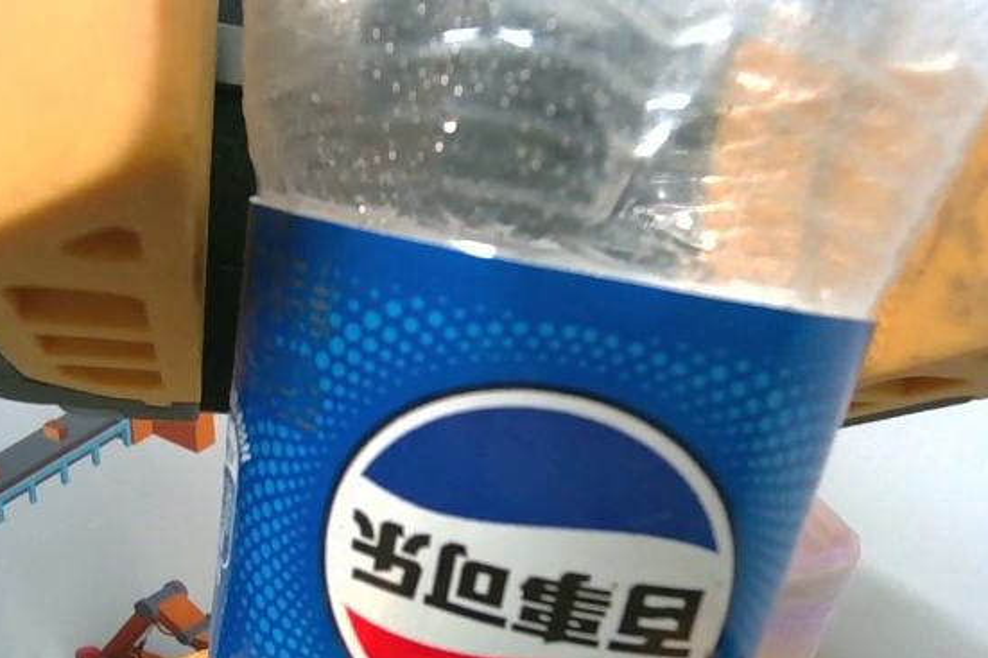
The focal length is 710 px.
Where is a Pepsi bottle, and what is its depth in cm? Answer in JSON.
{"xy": [580, 242], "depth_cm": 4.6}
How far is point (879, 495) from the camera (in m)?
0.71
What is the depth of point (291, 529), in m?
0.05
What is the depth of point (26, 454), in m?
0.64
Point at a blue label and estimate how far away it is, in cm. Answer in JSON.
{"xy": [528, 483], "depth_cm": 4.6}
